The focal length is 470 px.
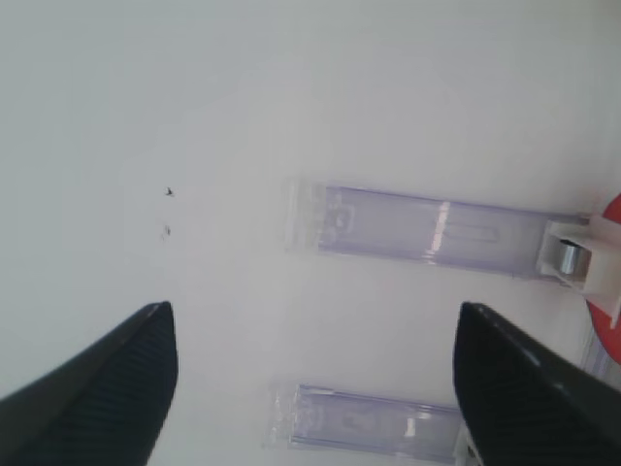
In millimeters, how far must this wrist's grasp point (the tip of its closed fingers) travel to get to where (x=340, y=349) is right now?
144

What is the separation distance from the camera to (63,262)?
0.250 m

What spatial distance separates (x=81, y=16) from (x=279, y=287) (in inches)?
6.30

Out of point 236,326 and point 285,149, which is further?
point 236,326

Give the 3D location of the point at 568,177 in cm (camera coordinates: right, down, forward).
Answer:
(12.4, -1.7, 23.2)

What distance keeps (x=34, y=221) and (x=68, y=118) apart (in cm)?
5.7

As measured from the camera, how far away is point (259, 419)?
0.267 meters

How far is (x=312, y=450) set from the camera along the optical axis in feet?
0.889

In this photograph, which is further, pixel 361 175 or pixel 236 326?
pixel 236 326

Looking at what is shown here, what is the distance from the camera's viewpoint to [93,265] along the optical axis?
249mm

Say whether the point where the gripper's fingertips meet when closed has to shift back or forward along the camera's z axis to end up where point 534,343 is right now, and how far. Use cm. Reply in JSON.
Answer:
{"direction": "back", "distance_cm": 2.6}

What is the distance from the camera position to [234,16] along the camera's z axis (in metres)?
0.219

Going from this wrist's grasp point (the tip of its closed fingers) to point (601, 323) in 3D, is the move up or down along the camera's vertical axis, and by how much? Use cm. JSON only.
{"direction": "down", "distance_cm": 2.1}

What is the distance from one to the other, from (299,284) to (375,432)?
96 mm

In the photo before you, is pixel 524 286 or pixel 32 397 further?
pixel 524 286

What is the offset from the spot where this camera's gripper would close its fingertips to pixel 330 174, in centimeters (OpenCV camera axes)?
(0.8, -4.7, 11.4)

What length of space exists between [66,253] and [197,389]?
3.98 inches

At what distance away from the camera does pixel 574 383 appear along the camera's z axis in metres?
0.080

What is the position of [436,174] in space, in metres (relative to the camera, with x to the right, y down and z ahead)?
(0.061, -0.019, 0.234)

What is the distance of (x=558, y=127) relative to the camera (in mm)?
227

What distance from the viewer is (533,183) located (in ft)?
0.766

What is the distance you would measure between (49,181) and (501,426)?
23.0 cm

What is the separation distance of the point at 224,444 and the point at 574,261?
0.207 m

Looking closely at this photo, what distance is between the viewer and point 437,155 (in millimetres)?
232

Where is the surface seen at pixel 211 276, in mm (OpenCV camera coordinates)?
(-53, 33, 249)
